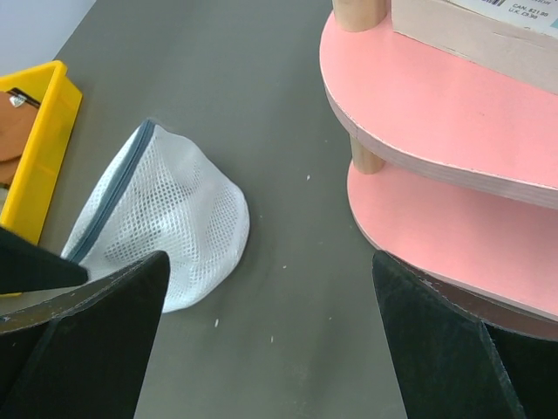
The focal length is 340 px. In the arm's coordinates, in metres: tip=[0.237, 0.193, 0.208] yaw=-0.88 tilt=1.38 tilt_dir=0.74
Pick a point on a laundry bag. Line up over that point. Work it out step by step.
Laundry bag: pixel (166, 227)
Spot straight below the gripper: (331, 332)
Offset right in the picture ≈ -0.122 m
Offset up in the picture ≈ 0.076 m
Picture right, in the arm's axes = (cos(yaw), sin(yaw)) = (cos(-0.88), sin(-0.88)) = (0.637, -0.771)
Picture up, in the arm's axes = (-sin(yaw), cos(yaw)) = (0.771, 0.637)
Move = offset right · picture right + offset up · picture up = -0.122 · (0.637, -0.771) + 0.076 · (0.771, 0.637) = (-0.019, 0.142) m
Target = tip + move = (0.237, 0.193) + (-0.019, 0.142) = (0.218, 0.335) m
Distance to move = √((-0.019)² + 0.142²) = 0.143 m
Lined up to begin with (within 0.02 m)? 0.143 ≥ 0.02, so no
